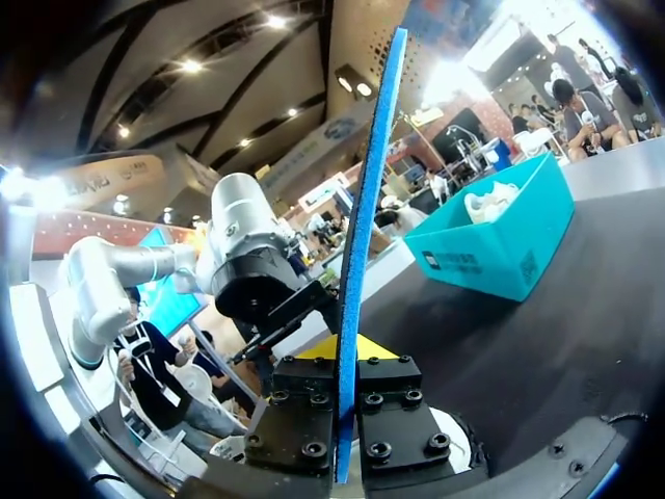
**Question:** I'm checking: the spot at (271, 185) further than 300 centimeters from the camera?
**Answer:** Yes.

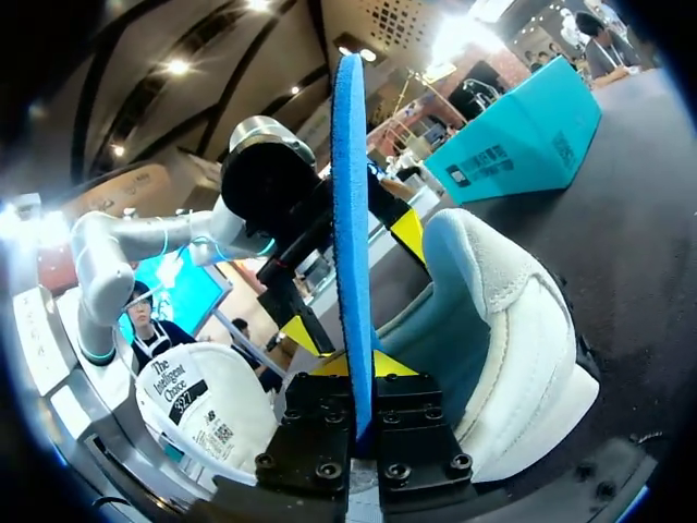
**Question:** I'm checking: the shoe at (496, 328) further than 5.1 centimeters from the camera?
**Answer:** Yes.

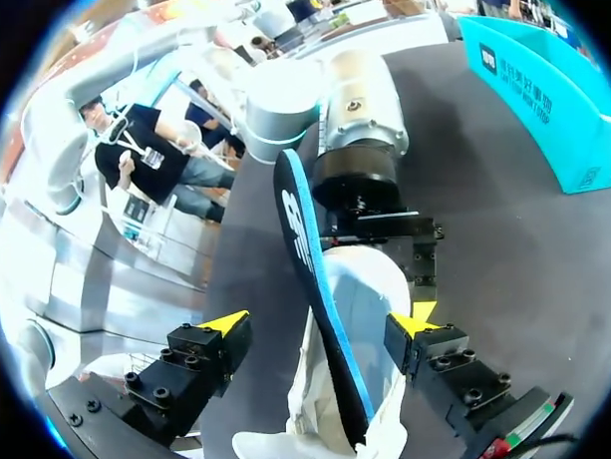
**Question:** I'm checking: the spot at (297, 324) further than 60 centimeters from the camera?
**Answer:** No.

